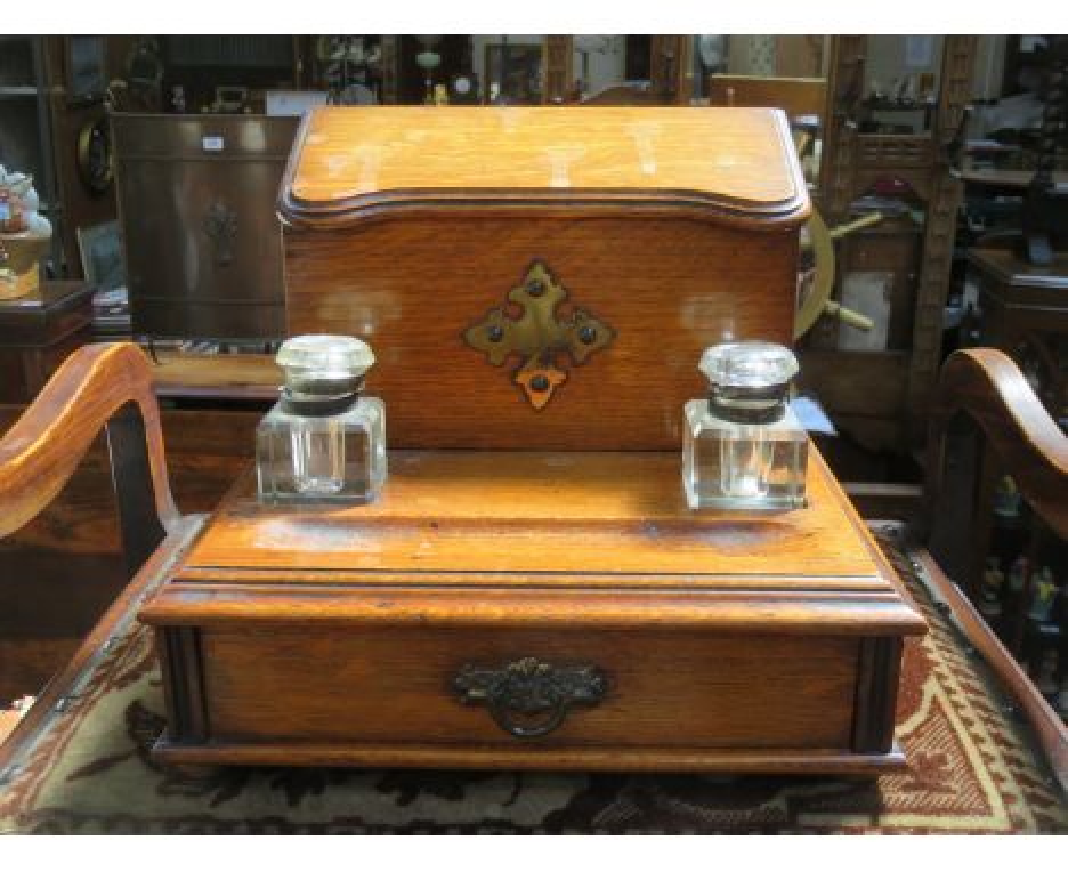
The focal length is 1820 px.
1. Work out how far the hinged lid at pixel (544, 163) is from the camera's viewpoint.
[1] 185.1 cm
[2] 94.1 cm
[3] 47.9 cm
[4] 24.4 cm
2
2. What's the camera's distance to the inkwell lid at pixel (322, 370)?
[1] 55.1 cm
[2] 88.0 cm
2
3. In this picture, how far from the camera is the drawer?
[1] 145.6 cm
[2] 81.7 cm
2
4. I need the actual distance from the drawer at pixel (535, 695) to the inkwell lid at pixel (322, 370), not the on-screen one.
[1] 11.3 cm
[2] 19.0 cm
2
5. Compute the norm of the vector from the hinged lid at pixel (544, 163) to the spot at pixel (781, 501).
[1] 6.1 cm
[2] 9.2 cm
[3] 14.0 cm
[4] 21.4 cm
4
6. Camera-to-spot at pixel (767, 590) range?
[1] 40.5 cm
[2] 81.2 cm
2
